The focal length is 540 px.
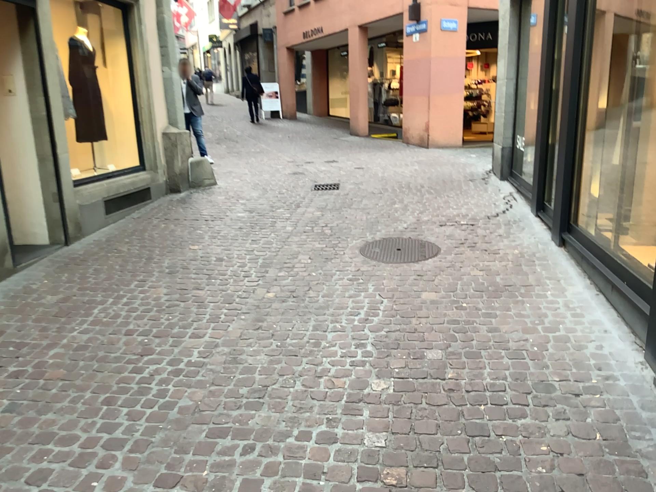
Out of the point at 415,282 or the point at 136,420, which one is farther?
the point at 415,282

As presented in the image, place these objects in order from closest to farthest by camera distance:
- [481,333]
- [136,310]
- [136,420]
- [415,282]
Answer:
1. [136,420]
2. [481,333]
3. [136,310]
4. [415,282]

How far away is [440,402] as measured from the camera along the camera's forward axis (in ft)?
8.36

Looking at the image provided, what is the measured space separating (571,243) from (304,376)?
268cm

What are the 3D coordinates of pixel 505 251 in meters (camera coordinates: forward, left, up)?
(4.53, -1.52, -0.04)

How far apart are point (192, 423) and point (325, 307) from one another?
1.38 metres

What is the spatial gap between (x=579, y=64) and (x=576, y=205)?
1091 mm

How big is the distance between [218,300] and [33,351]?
1.20 meters

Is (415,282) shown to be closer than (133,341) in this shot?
No

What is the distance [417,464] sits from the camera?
2.17 metres

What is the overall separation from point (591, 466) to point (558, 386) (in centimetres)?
53

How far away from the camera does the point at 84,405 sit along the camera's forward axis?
8.77 ft

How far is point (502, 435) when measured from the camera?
7.51 feet

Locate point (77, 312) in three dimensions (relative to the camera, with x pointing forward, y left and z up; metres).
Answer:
(3.73, 1.69, -0.46)

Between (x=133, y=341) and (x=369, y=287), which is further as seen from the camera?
(x=369, y=287)

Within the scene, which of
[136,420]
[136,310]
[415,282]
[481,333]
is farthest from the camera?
[415,282]

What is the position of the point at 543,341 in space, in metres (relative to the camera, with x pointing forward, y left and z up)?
(3.01, -1.23, -0.52)

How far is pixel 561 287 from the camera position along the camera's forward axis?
3.72 meters

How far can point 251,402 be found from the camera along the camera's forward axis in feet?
8.70

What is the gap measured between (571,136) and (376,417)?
304 cm

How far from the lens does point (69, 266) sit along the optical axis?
15.1 feet

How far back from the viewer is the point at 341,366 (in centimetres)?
293

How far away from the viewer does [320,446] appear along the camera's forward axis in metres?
2.31
